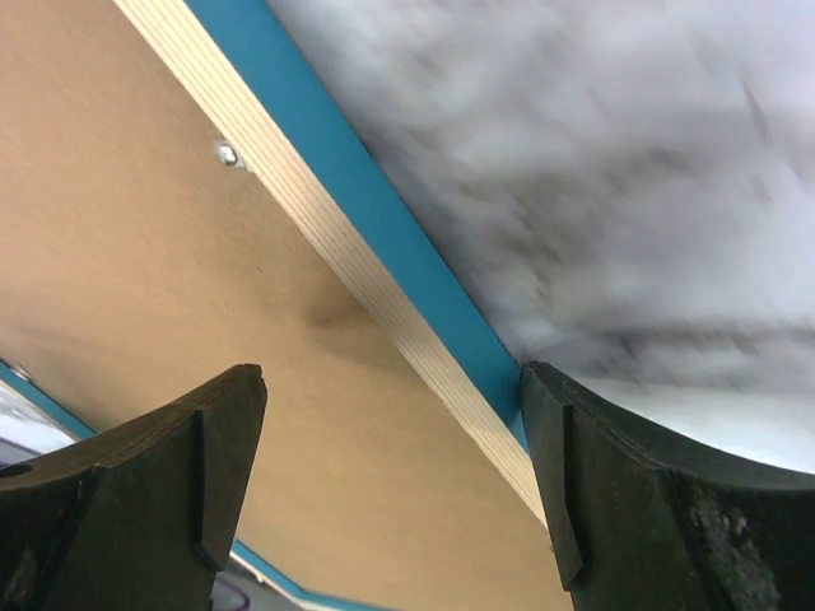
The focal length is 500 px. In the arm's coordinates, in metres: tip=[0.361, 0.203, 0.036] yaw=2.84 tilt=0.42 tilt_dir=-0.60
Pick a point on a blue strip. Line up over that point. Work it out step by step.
Blue strip: at (245, 28)
Where the gripper would land: (405, 349)
Gap right in the picture ~ -0.032 m
Gap up in the picture ~ 0.089 m
Picture right, in the arm's axes = (cos(yaw), sin(yaw)) = (cos(2.84), sin(2.84)) = (-0.955, 0.297)
Picture up, in the arm's axes = (-sin(yaw), cos(yaw)) = (-0.297, -0.955)
Move = gap right * picture right + gap up * picture up = -0.032 * (-0.955, 0.297) + 0.089 * (-0.297, -0.955) = (0.004, -0.094) m
Goal = tip + move = (0.361, 0.203) + (0.004, -0.094) = (0.365, 0.109) m
Distance to move = sqrt(0.004**2 + (-0.094)**2) = 0.094 m
Lined up already (within 0.02 m)? 0.094 >= 0.02, so no
